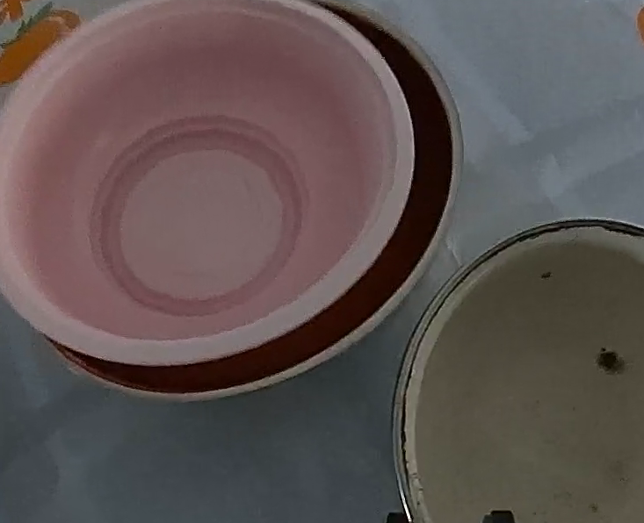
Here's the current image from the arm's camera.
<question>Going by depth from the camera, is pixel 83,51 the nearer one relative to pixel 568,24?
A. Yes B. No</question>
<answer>A</answer>
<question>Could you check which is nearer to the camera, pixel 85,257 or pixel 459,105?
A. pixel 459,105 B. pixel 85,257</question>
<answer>B</answer>
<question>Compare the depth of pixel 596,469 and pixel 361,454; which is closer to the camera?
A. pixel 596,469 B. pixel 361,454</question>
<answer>A</answer>
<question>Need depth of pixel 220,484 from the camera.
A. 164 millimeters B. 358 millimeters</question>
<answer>A</answer>
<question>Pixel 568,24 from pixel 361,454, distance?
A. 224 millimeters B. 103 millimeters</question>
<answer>A</answer>
